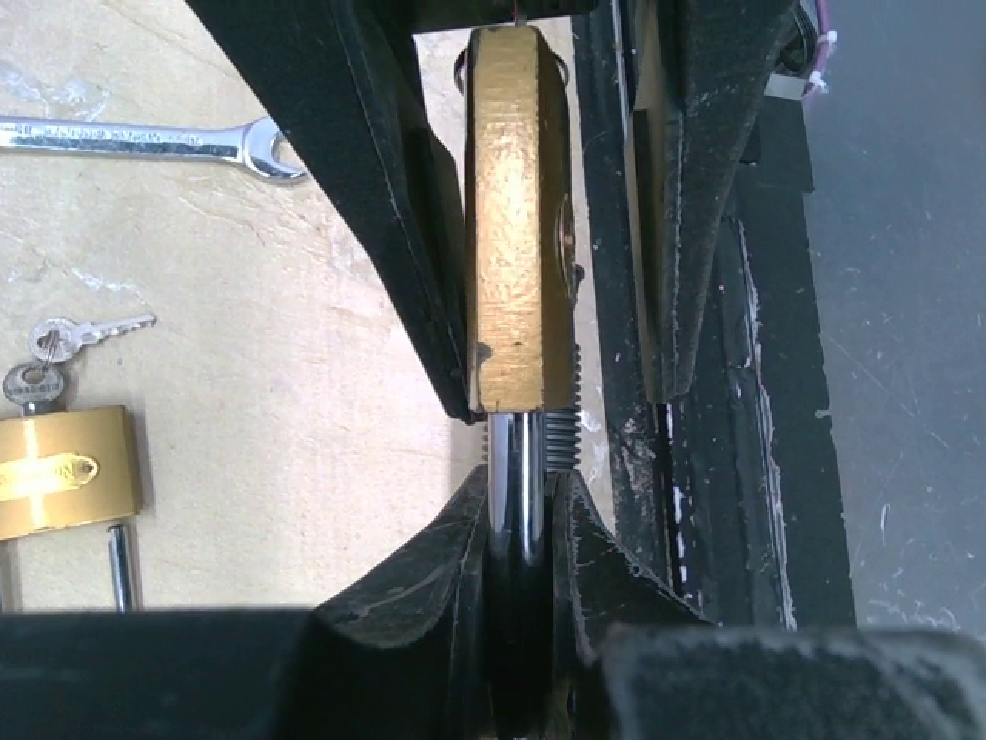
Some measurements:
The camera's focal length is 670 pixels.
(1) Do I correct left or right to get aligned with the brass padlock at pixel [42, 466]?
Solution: left
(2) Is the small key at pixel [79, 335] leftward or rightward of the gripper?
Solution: left
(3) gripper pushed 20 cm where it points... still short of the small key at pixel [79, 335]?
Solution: nope
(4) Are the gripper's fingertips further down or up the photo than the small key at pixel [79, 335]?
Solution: down
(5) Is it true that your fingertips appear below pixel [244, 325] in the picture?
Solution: yep
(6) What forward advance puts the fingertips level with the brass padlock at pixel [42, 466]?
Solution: 6.0 cm
